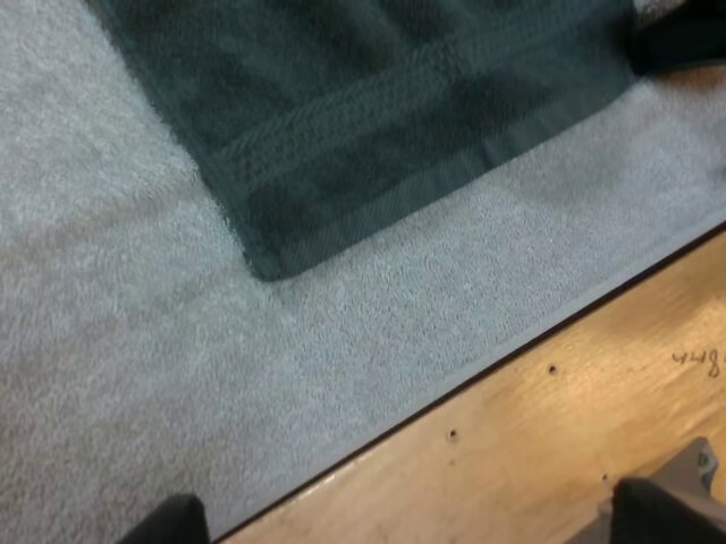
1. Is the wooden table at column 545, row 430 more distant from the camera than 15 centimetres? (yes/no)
yes
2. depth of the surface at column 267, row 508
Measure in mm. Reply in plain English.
The surface at column 267, row 508 sits 332 millimetres from the camera.
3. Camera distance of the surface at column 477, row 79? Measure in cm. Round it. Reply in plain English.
Looking through the camera, the surface at column 477, row 79 is about 37 centimetres away.
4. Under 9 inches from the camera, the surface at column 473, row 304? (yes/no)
no
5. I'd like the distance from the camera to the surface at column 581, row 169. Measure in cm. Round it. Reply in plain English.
From where the picture was taken, the surface at column 581, row 169 is about 38 centimetres away.
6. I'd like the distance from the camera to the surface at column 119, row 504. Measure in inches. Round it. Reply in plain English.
From where the picture was taken, the surface at column 119, row 504 is about 12 inches away.
